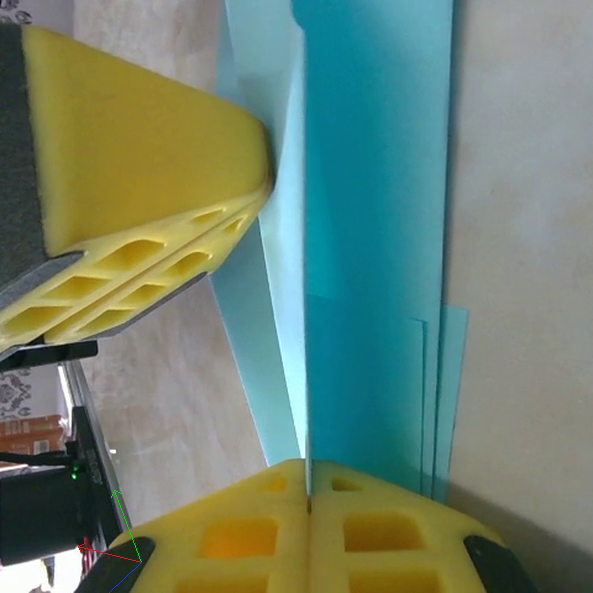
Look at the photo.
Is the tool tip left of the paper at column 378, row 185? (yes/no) Yes
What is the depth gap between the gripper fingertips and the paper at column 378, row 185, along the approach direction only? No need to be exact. ~2cm
